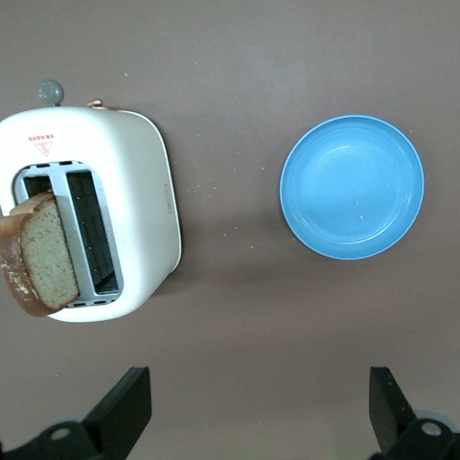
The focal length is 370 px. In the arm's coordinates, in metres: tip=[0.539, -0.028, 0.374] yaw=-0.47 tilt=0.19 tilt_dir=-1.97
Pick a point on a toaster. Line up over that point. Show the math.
Toaster: at (100, 157)
Going straight down, the gripper lands at: (273, 203)
Gap right in the image ≈ -0.162 m
Gap up in the image ≈ 0.082 m
Image right, in the arm's axes = (cos(yaw), sin(yaw)) = (cos(-0.47), sin(-0.47)) = (0.892, -0.453)
Image up, in the arm's axes = (-sin(yaw), cos(yaw)) = (0.453, 0.892)
Move = gap right · image right + gap up · image up = -0.162 · (0.892, -0.453) + 0.082 · (0.453, 0.892) = (-0.107, 0.147) m
New position = tip + move = (0.539, -0.028) + (-0.107, 0.147) = (0.432, 0.119) m
Length of the move = √((-0.107)² + 0.147²) = 0.182 m
Lined up before moving (within 0.02 m)? 0.182 ≥ 0.02, so no
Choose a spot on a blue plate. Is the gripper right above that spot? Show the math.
Blue plate: at (353, 176)
Going straight down, the gripper lands at: (273, 203)
Gap right in the image ≈ 0.113 m
Gap up in the image ≈ 0.035 m
Image right, in the arm's axes = (cos(yaw), sin(yaw)) = (cos(-0.47), sin(-0.47)) = (0.892, -0.453)
Image up, in the arm's axes = (-sin(yaw), cos(yaw)) = (0.453, 0.892)
Move = gap right · image right + gap up · image up = 0.113 · (0.892, -0.453) + 0.035 · (0.453, 0.892) = (0.117, -0.020) m
New position = tip + move = (0.539, -0.028) + (0.117, -0.020) = (0.656, -0.048) m
Length of the move = √(0.117² + (-0.020)²) = 0.119 m
Lined up (within 0.02 m)? 0.119 ≥ 0.02, so no
